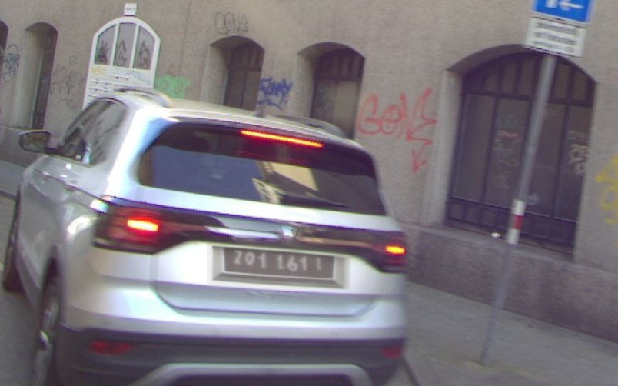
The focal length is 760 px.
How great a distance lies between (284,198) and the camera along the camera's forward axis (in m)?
3.63

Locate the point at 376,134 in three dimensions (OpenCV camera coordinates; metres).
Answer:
(0.76, -0.63, 8.40)

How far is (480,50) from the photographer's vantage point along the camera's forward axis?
747 centimetres

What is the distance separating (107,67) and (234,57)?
94.6 inches

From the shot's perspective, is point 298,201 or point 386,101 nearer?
point 298,201

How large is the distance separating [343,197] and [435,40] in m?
4.45

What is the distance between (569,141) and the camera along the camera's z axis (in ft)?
23.3

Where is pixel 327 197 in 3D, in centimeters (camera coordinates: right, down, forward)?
(10, 2, 372)

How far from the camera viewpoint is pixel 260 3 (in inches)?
387

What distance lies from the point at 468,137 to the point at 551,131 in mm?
2211

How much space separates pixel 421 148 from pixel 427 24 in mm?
1283

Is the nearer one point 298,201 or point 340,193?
point 298,201

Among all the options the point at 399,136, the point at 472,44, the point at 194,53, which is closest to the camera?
the point at 472,44

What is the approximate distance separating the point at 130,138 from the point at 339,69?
5.76 metres

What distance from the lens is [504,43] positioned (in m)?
7.30

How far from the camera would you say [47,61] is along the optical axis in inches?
565

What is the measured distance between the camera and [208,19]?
10.5 meters

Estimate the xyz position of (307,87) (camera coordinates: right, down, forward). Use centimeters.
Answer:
(0, -127, 953)

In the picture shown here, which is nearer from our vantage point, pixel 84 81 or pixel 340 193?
pixel 340 193

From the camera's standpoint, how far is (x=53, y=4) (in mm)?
13408

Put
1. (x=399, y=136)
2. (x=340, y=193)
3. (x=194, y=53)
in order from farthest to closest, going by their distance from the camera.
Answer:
(x=194, y=53)
(x=399, y=136)
(x=340, y=193)

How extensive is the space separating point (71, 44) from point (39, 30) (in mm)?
1549

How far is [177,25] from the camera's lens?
36.2 ft
